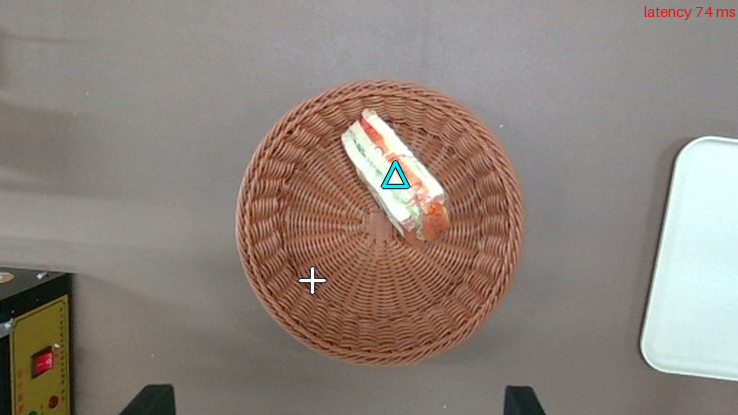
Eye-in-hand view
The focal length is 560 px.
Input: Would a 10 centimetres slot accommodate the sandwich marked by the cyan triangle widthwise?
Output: Yes
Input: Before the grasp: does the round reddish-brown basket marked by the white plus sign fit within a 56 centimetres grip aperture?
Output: Yes
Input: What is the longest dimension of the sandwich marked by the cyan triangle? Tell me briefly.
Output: It's about 14.4 centimetres long.
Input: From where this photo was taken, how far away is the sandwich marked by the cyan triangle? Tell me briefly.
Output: 52.1 centimetres or so.
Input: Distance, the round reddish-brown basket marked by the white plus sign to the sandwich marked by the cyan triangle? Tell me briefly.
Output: Close to 17.1 centimetres.
